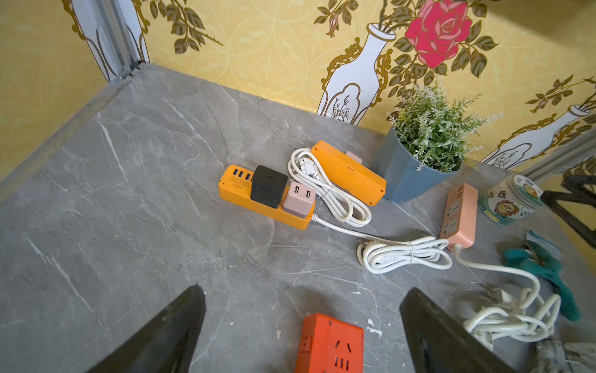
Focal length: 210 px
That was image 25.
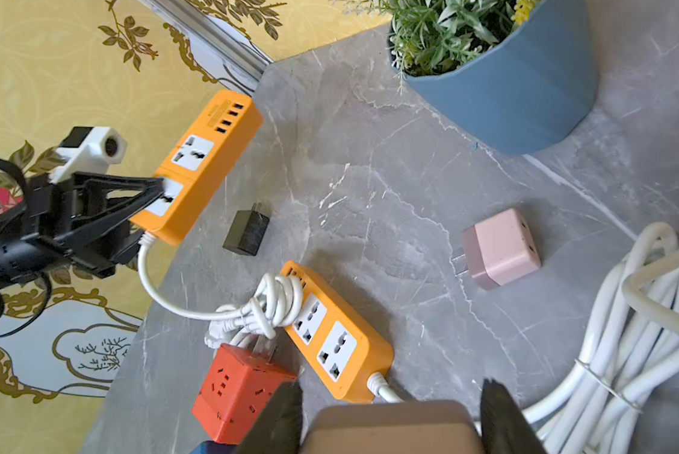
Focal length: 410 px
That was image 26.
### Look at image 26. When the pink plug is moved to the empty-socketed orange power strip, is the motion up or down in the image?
Up.

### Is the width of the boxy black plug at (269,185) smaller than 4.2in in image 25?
Yep.

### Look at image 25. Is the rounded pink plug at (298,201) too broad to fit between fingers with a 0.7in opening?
Yep.

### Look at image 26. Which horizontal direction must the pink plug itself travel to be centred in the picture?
Left.

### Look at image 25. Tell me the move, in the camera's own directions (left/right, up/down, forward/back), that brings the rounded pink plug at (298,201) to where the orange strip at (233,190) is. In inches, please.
Left: 4.1in, then up: 0.5in, then forward: 1.1in.

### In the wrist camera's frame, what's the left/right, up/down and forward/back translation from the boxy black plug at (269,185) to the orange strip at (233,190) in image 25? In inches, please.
Left: 2.4in, then down: 0.3in, then forward: 1.5in.

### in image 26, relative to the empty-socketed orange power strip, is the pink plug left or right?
Right.

